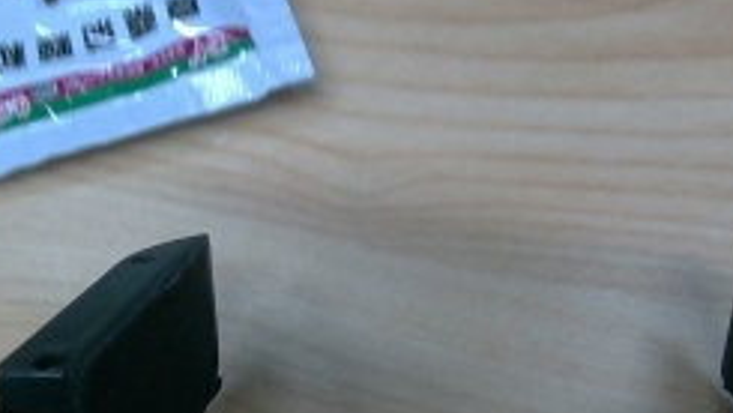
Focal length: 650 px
Question: Determine whether pixel <312, 276> is positioned at a distance of less than 20 centimeters from the camera. (Y/N)
Answer: Y.

Question: I wonder if pixel <683, 19> is further away from the camera than pixel <543, 387>. (Y/N)
Answer: Y.

Question: what depth is pixel <255, 336> at
(in cm) Tell me briefly.
Answer: Pixel <255, 336> sits about 11.1 centimeters away.

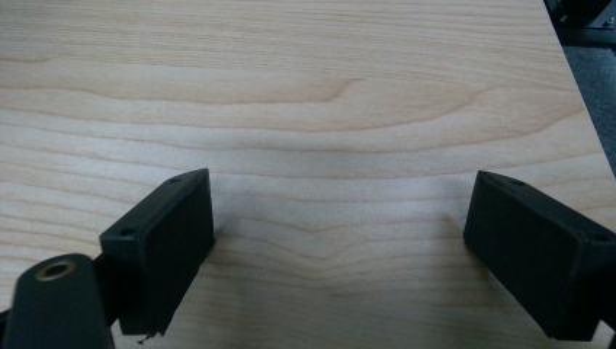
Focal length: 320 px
Question: Determine whether pixel <281, 19> is positioned at a distance of less than 30 centimeters from the camera. (Y/N)
Answer: Y.

Question: I wonder if pixel <525, 295> is further away from the camera than pixel <161, 154>. (Y/N)
Answer: N.

Question: what depth is pixel <536, 335> at
(in cm) Tell me briefly.
Answer: Pixel <536, 335> sits about 8.9 centimeters away.

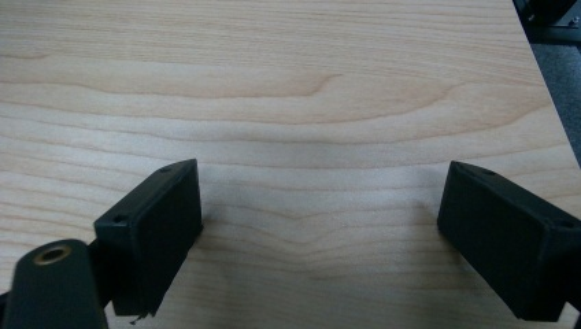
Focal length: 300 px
Question: Determine whether pixel <515, 250> is positioned at a distance of less than 3 centimeters from the camera. (Y/N)
Answer: N.

Question: I wonder if pixel <333, 32> is further away from the camera than pixel <483, 130>. (Y/N)
Answer: Y.

Question: what depth is pixel <552, 174> at
(in cm) Tell me briefly.
Answer: Pixel <552, 174> sits about 11.1 centimeters away.

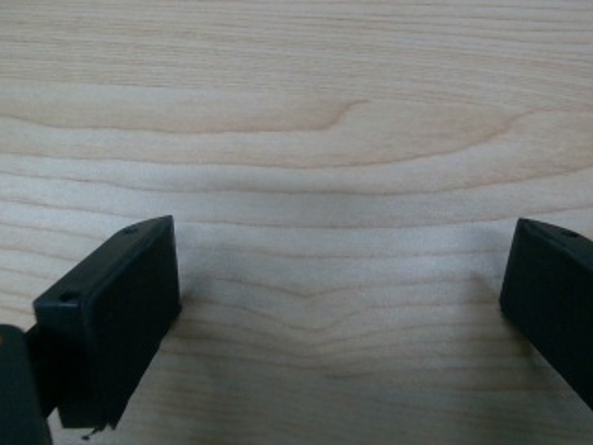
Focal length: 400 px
Question: Determine whether pixel <588, 329> is positioned at a distance of less than 5 centimeters from the camera. (Y/N)
Answer: N.

Question: I wonder if pixel <321, 369> is further away from the camera than pixel <395, 195>. (Y/N)
Answer: N.

Question: what depth is pixel <201, 223> at
(in cm) Tell me briefly.
Answer: Pixel <201, 223> sits about 11.3 centimeters away.

